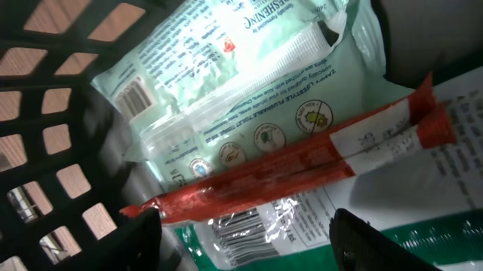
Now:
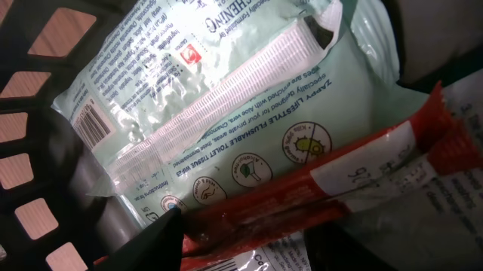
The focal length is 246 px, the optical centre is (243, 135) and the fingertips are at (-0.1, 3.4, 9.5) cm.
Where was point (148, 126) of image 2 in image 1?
[184, 101]
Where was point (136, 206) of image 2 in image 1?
[164, 170]
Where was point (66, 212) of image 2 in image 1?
[97, 177]
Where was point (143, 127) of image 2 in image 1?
[180, 101]
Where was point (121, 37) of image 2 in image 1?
[172, 27]
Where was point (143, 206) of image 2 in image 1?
[172, 169]
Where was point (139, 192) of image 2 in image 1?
[170, 156]
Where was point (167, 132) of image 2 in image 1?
[200, 106]
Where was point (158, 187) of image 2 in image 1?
[188, 152]
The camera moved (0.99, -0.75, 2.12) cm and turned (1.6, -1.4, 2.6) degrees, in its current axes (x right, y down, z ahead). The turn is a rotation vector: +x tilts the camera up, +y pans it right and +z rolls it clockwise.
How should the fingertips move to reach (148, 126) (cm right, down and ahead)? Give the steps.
In image 1: (184, 101)
Lens distortion: small
Corrected for the turn = (184, 101) rotated by (-1.6, 1.4, -2.6) degrees = (189, 111)
Disparity in x = 189 - 148 = 41 px
Pixels from centre = 189 - 243 = -54 px
Depth = (focal length × move right - pixels from centre × move ahead) / disparity = (246 × 0.99 - (-54) × 2.12) / 41 = (243.54 - (-114.48)) / 41 = 358.02 / 41 = 8.7 cm
Right of the camera = (x - centre x) × depth / focal length = (148 - 243) × 8.7 / 246 = -3.4 cm
Down from the camera = (y - centre y) × depth / focal length = (126 - 135) × 8.7 / 246 = -0.3 cm
From the fingertips = (right, down, depth) - fingertips = (-3.4, -0.3, 8.7) - (-0.1, 3.4, 9.5) = (-3.3, -3.7, -0.8) cm
If I closed now, would that point be between the fingertips? no
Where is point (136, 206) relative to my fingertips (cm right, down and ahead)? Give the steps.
In image 1: (164, 170)
Lens distortion: small
Corrected for the turn = (164, 170) rotated by (-1.6, 1.4, -2.6) degrees = (172, 180)
Disparity in x = 172 - 136 = 36 px
Pixels from centre = 172 - 243 = -71 px
Depth = (focal length × move right - pixels from centre × move ahead) / disparity = (246 × 0.99 - (-71) × 2.12) / 36 = (243.54 - (-150.52)) / 36 = 394.06 / 36 = 10.9 cm
Right of the camera = (x - centre x) × depth / focal length = (136 - 243) × 10.9 / 246 = -4.7 cm
Down from the camera = (y - centre y) × depth / focal length = (206 - 135) × 10.9 / 246 = 3.1 cm
From the fingertips = (right, down, depth) - fingertips = (-4.7, 3.1, 10.9) - (-0.1, 3.4, 9.5) = (-4.6, -0.3, 1.4) cm
If I closed now, would that point be between the fingertips? maybe
